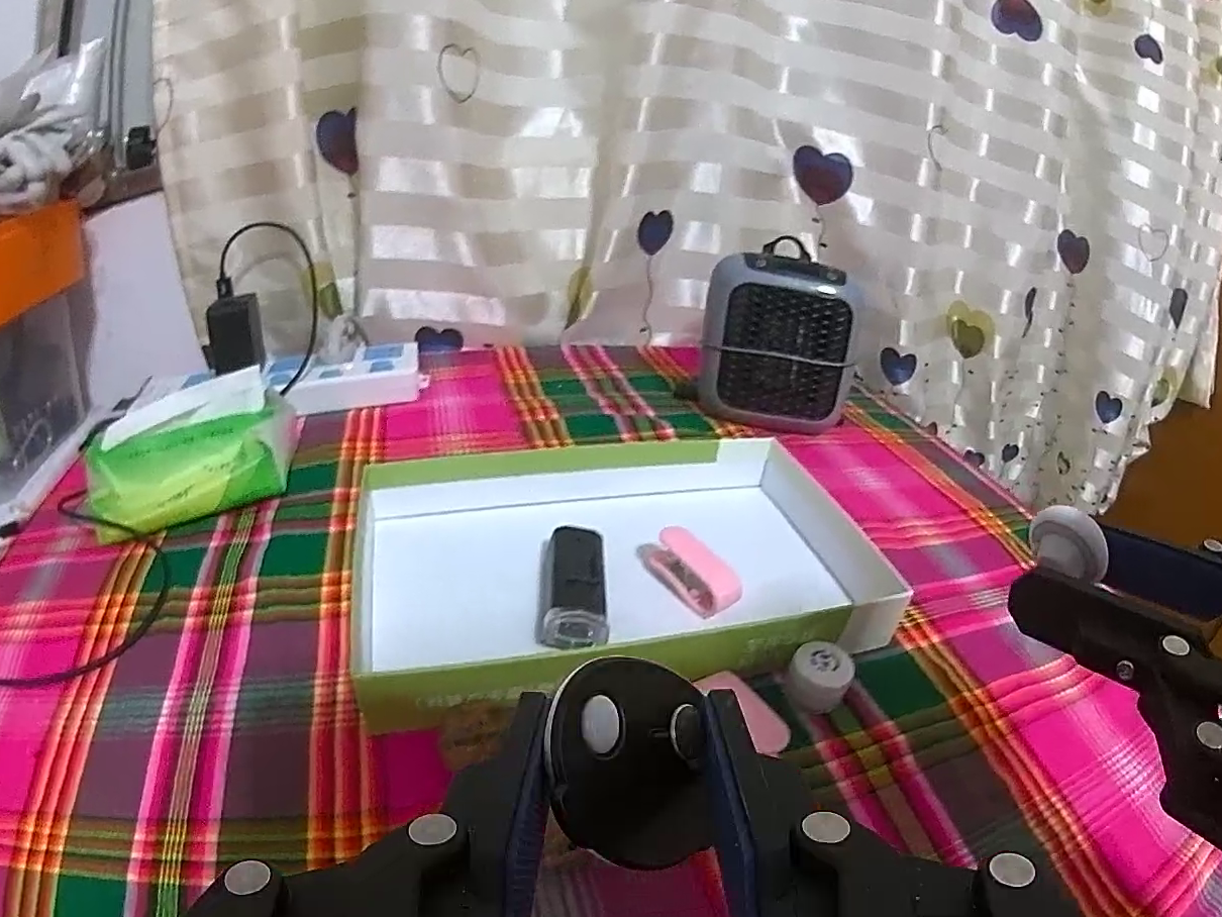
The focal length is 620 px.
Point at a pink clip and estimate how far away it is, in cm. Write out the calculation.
Pixel: (678, 559)
Edges: (658, 540), (729, 605)
Span in the image = sqrt((729 - 658)^2 + (605 - 540)^2) = 96 px
Real span: about 4.6 cm
Depth = focal length * real span / span in the image = 620 * 4.6 / 96 = 29.7 cm
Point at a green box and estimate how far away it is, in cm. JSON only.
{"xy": [448, 532], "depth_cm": 32.2}
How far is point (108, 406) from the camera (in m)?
0.454
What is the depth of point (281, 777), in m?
0.197
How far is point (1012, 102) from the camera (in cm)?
46.5
